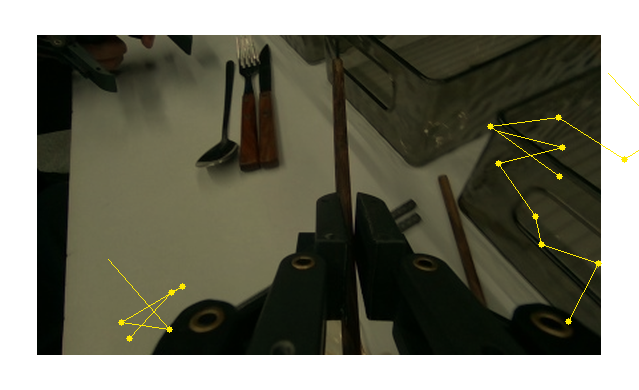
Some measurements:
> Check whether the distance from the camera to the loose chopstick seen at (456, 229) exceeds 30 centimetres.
No.
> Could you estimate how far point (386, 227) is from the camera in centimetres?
7.8
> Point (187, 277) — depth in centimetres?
19.4
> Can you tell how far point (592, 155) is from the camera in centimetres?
21.1
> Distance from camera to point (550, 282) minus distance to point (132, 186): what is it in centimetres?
-10.1
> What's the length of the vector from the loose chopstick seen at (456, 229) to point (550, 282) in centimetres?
5.6
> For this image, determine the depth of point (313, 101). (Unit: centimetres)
28.6
